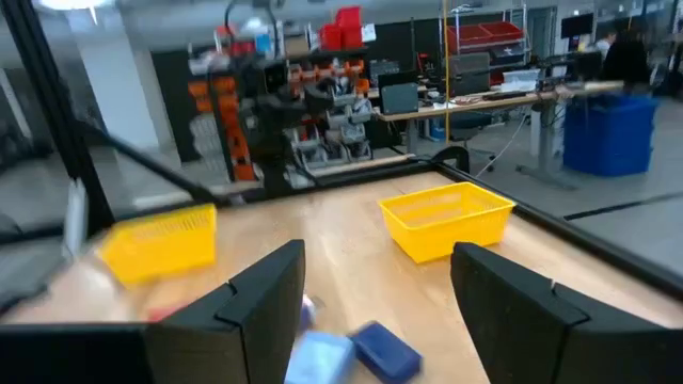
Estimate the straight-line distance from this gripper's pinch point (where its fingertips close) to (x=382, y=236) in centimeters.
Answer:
41.7

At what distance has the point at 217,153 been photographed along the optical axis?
2.888m

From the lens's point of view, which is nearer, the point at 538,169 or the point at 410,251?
the point at 410,251

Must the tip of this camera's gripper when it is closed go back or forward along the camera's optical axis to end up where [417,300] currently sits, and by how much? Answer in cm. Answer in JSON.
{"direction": "forward", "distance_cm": 26.2}

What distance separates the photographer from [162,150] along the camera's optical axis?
167.80 inches

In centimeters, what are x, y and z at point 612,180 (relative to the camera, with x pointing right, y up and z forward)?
(212.1, 10.4, 270.0)

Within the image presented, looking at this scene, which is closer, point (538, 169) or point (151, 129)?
point (538, 169)

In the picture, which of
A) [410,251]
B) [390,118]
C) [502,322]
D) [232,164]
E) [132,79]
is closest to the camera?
[502,322]

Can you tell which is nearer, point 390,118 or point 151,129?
point 390,118

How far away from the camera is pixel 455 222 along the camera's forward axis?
415 mm

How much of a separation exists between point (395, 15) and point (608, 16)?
8.954 feet

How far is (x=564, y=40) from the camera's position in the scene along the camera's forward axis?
4.562m

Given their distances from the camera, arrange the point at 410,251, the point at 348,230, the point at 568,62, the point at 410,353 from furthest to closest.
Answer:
the point at 568,62, the point at 348,230, the point at 410,251, the point at 410,353

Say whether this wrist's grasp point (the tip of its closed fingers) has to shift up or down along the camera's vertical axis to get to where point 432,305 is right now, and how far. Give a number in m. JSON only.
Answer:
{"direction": "down", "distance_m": 0.098}

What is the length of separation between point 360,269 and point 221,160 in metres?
2.705

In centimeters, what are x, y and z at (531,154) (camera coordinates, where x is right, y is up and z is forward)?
(189.1, 40.0, 344.4)

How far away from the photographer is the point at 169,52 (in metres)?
3.883

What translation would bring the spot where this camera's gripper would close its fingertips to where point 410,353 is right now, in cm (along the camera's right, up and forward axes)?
(4.4, -11.3, 17.4)

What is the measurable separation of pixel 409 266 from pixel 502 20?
5.422 metres

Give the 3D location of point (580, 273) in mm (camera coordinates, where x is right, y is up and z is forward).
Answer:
(261, -88, 377)

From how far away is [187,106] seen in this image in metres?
4.039

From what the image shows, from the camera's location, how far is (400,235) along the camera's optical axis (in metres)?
0.450

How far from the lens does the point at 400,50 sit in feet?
14.618

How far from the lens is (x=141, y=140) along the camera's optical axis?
13.844ft

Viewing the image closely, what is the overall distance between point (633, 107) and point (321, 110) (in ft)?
10.069

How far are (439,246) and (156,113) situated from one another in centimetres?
446.2

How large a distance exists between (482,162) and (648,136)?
1258mm
